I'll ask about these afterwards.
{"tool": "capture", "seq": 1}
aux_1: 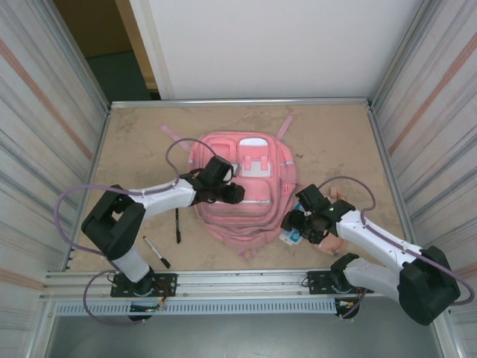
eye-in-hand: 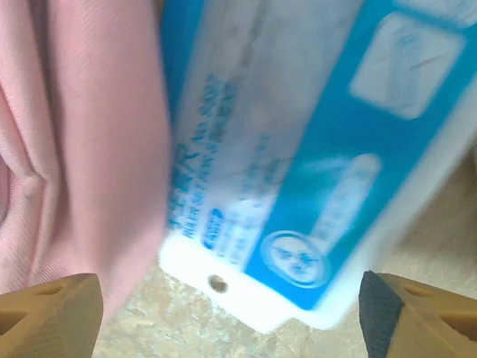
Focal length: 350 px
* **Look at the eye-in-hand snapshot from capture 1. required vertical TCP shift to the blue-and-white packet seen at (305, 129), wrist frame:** 3.8 centimeters up.
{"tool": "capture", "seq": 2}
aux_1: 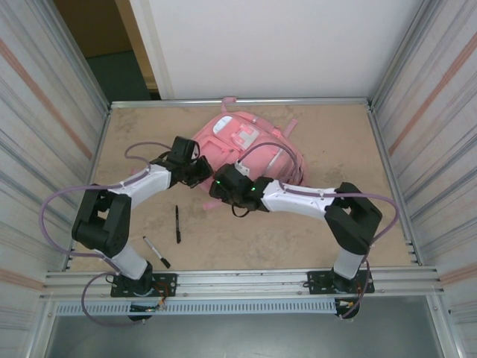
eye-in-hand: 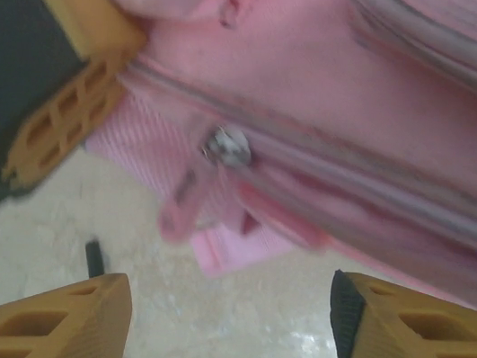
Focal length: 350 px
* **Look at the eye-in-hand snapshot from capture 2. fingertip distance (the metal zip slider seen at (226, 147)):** 4.3 centimeters.
